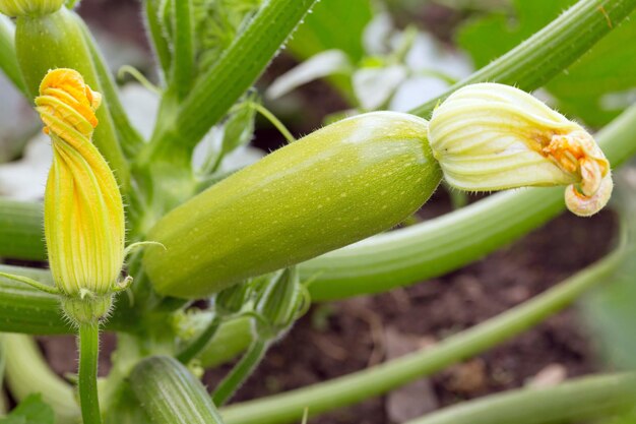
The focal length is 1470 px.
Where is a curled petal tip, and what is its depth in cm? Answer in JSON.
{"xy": [588, 201], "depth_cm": 58.6}
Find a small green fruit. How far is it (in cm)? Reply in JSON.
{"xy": [297, 203], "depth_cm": 62.7}
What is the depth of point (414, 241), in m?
0.871
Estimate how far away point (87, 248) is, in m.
0.587
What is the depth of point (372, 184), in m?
0.616
